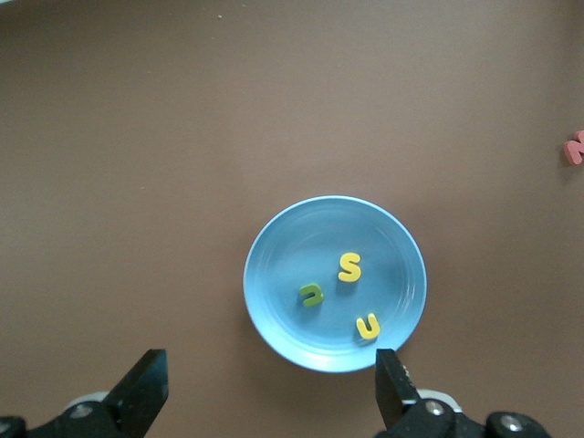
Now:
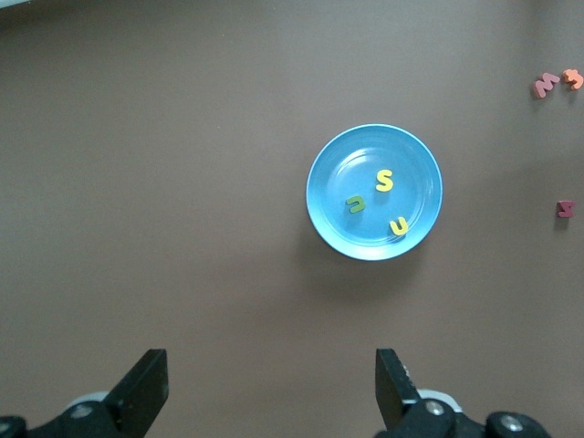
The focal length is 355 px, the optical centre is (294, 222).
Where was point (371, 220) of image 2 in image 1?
[332, 315]
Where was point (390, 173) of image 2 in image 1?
[357, 259]
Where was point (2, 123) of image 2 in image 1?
out of view
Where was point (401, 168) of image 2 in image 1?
[374, 251]
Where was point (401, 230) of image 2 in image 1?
[370, 332]
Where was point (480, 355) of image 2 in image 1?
out of view
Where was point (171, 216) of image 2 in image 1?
[84, 293]
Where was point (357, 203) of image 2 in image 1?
[312, 294]
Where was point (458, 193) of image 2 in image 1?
[451, 287]
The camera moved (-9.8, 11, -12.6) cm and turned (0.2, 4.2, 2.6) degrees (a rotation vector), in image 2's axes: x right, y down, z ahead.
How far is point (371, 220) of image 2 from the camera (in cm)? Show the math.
Match in image 1: (332, 315)
Lens distortion: small
Without the rotation = (332, 315) rotated by (-0.2, -4.2, -2.6) degrees = (310, 315)
Shift in y = 315 − 220 = 95 px
Pixels from centre = 315 − 222 = 93 px
Depth = (focal length × move down − pixels from centre × move ahead) ÷ shift = (355 × 11 − 93 × (-12.6)) ÷ 95 = (3905 − (-1171.8)) ÷ 95 = 5076.8 ÷ 95 = 53.4 cm
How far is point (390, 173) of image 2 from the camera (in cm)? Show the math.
Match in image 1: (357, 259)
Lens distortion: small
Without the rotation = (357, 259) rotated by (-0.2, -4.2, -2.6) degrees = (332, 258)
Shift in y = 258 − 173 = 85 px
Pixels from centre = 258 − 222 = 36 px
Depth = (focal length × move down − pixels from centre × move ahead) ÷ shift = (355 × 11 − 36 × (-12.6)) ÷ 85 = (3905 − (-453.6)) ÷ 85 = 4358.6 ÷ 85 = 51.3 cm
